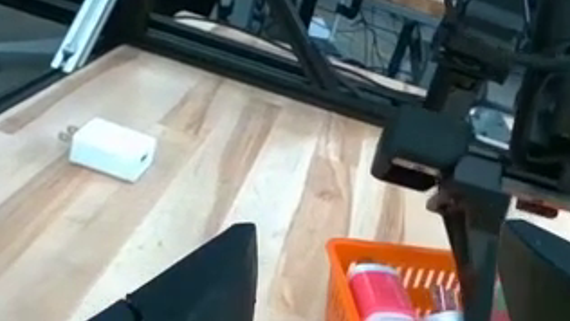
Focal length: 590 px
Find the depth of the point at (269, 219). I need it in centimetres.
Around 42.8cm.
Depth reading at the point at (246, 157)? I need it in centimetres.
49.9cm or so.
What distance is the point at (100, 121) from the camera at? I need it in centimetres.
Approximately 43.5cm.
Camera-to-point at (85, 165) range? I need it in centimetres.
Roughly 42.0cm.
